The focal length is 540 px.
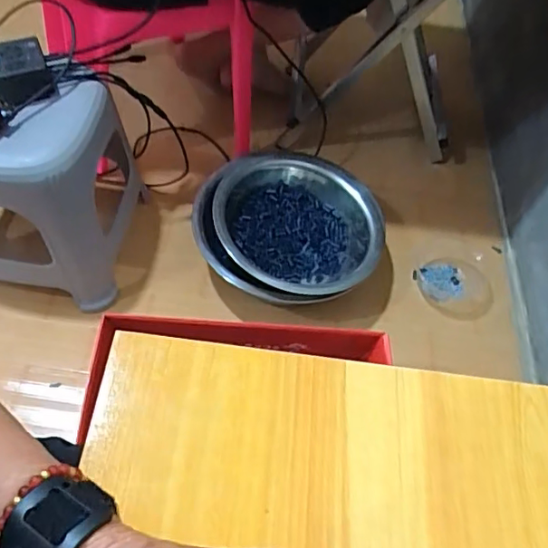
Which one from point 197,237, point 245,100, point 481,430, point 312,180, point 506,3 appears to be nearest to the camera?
point 481,430

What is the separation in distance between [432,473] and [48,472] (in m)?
0.221

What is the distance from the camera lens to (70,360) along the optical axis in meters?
0.878

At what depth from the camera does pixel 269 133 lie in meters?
1.207

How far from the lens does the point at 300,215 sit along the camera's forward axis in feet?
3.339

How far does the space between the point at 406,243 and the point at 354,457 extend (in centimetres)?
80.1

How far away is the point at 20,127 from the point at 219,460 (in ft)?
2.051

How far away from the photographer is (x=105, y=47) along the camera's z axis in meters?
0.812

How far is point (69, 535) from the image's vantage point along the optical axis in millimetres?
222

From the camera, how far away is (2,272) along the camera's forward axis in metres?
0.859

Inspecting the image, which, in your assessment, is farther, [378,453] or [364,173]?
[364,173]

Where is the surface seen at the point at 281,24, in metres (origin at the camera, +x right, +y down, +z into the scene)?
(0.012, -0.443, 0.984)

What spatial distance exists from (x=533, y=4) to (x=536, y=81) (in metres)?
0.172

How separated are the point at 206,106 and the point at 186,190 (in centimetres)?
26.0

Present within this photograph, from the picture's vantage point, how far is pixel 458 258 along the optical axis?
1073 millimetres

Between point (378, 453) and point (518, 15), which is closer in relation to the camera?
point (378, 453)

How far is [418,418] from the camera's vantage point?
34.8cm

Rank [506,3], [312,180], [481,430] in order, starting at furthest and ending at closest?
[506,3] → [312,180] → [481,430]

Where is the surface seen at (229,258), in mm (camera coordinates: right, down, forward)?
(-73, -25, 879)

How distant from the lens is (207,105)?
1.234 meters

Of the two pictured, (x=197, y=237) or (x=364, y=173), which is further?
(x=364, y=173)

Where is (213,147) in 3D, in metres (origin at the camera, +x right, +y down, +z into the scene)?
(-0.135, -0.279, 1.199)

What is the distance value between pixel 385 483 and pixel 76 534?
181 mm
